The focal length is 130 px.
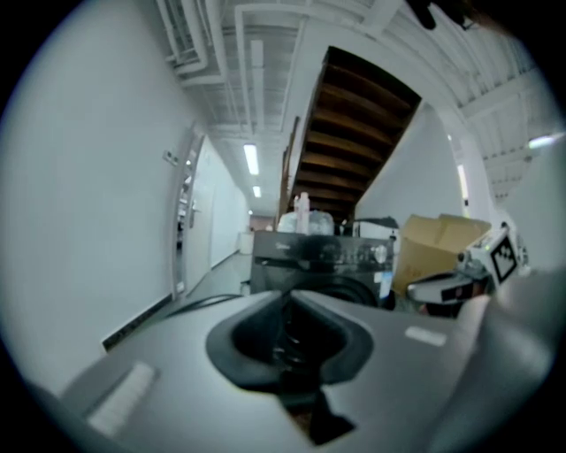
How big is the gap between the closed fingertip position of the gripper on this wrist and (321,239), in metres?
0.35

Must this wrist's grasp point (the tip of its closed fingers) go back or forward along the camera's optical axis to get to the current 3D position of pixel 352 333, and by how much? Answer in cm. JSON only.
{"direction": "back", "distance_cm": 6.0}

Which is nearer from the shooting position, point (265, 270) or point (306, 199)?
point (265, 270)

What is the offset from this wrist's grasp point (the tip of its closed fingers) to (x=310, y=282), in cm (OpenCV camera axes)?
(8.4, 13.8, 32.0)

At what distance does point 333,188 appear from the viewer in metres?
2.06

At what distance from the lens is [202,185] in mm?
1534

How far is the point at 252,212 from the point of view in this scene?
13.877 ft

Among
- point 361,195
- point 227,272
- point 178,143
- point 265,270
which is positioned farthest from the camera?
point 227,272

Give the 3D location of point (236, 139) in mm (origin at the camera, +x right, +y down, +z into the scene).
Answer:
(-767, -1417, 1852)

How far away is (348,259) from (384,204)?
5.888 feet

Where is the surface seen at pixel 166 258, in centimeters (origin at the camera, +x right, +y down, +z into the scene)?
(-119.6, 32.7, 107.4)

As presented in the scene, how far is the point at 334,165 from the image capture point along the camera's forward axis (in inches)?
63.35

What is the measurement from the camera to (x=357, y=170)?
1670 mm

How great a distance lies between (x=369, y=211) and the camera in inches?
78.01

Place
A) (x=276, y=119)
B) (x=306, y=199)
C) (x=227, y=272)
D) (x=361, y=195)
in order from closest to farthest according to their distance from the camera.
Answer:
(x=306, y=199), (x=276, y=119), (x=361, y=195), (x=227, y=272)

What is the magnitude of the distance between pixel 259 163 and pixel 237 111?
154.9 cm

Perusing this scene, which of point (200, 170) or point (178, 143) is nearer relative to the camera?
point (178, 143)

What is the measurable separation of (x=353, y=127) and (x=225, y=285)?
8.589 feet

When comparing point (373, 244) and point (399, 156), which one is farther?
point (399, 156)

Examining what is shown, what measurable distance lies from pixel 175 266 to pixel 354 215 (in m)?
2.85

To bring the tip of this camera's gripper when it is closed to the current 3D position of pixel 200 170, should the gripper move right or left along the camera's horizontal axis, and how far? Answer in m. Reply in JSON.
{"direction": "left", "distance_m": 1.040}

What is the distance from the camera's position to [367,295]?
0.44 metres

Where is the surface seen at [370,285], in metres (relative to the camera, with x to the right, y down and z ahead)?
(0.340, 0.230, 0.441)

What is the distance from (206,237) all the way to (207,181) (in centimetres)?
85.9

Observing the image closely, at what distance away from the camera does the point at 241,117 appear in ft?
4.90

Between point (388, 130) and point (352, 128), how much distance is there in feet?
1.91

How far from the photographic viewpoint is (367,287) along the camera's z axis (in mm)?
438
